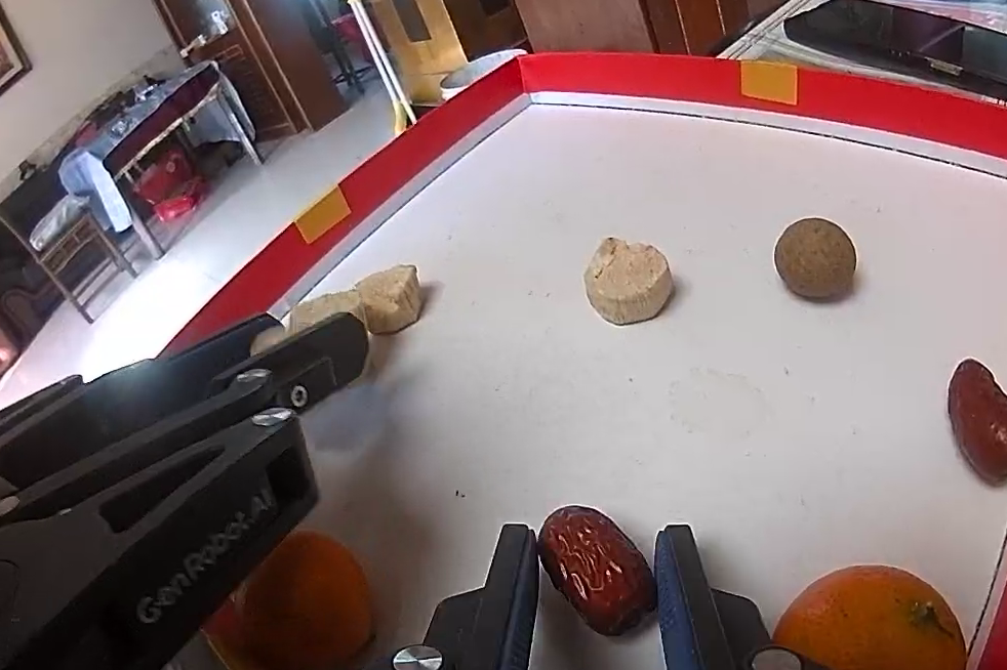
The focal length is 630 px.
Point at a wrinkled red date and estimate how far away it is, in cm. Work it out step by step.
Position in the image: (591, 558)
Endpoints: (563, 594), (628, 540)
Size in pixels = sqrt((628 - 563)**2 + (594 - 540)**2) = 85 px
True size ~ 1.7 cm
Distance = focal length * true size / size in pixels = 630 * 1.7 / 85 = 12.6 cm
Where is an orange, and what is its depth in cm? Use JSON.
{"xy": [870, 624], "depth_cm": 8.4}
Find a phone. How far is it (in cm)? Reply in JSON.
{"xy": [863, 32], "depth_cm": 28.7}
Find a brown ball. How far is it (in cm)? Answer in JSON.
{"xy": [812, 249], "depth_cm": 15.8}
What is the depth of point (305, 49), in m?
3.00
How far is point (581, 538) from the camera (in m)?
0.12
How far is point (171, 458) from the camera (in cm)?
8.8
